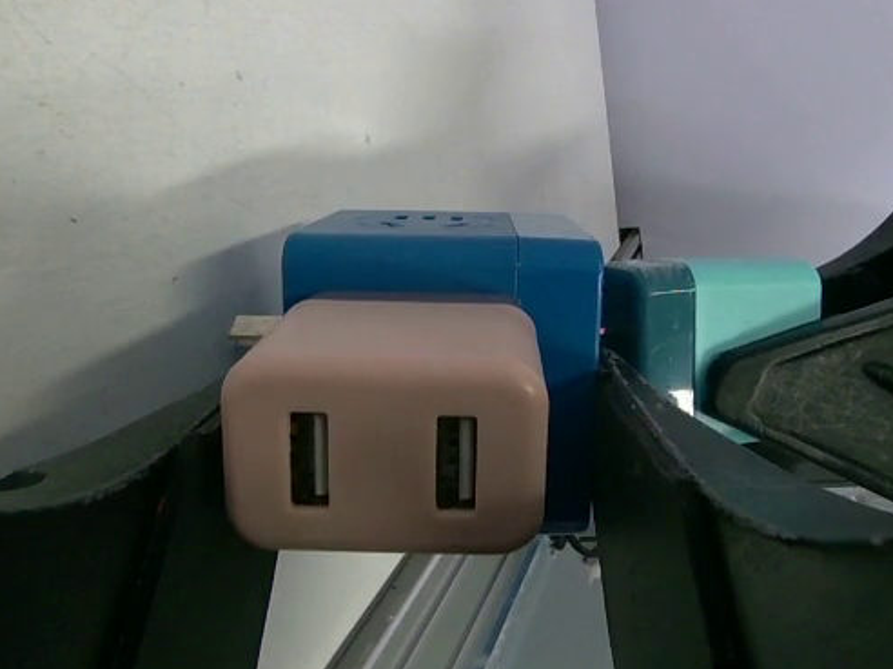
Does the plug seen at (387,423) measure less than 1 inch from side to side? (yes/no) no
